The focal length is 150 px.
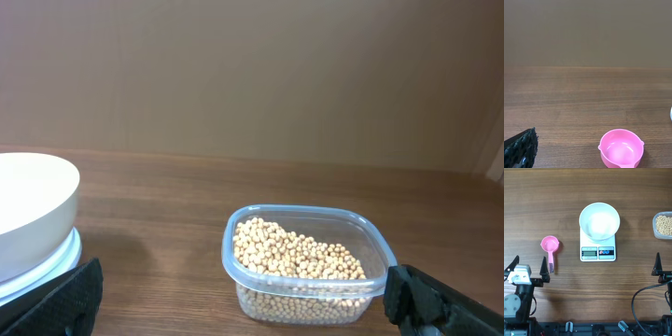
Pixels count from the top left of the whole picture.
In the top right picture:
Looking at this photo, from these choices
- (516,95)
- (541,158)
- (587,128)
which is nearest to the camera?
(541,158)

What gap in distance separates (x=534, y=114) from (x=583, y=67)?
0.950ft

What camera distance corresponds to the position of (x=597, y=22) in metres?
0.533

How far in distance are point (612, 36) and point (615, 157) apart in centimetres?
42.6

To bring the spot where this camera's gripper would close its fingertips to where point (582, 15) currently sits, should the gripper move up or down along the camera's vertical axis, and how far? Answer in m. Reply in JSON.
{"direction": "up", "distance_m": 0.267}

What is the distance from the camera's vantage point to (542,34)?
22.26 inches

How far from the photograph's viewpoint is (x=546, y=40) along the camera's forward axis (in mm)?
574

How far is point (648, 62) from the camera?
1.956ft

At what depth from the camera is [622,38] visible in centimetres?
55.4

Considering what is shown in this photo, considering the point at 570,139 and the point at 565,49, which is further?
the point at 565,49

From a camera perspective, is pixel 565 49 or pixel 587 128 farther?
pixel 565 49

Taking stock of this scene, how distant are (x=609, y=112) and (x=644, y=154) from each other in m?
0.132

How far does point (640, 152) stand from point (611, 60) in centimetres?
41.7

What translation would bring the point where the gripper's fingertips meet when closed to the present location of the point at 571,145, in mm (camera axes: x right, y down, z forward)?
(-43, 83, 201)

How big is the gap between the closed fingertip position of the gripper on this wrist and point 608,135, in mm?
190

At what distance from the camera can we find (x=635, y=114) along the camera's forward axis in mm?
359

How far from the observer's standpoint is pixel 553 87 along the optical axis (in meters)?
0.478

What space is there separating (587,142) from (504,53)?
19.24 inches

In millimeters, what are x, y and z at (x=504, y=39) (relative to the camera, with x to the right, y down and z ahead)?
(-291, -158, 580)

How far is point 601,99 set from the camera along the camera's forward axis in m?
0.419

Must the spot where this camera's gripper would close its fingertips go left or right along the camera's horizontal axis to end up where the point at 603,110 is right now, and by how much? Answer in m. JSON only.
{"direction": "right", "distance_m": 0.025}

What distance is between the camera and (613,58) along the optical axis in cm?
59.8

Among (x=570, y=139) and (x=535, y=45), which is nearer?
(x=570, y=139)

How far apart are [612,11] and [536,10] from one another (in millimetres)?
249

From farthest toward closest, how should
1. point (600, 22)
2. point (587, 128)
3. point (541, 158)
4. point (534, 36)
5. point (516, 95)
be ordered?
point (534, 36), point (600, 22), point (516, 95), point (587, 128), point (541, 158)

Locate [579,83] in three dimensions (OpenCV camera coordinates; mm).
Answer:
(-26, -1, 497)

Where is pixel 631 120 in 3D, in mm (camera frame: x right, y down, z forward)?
(101, 85, 344)
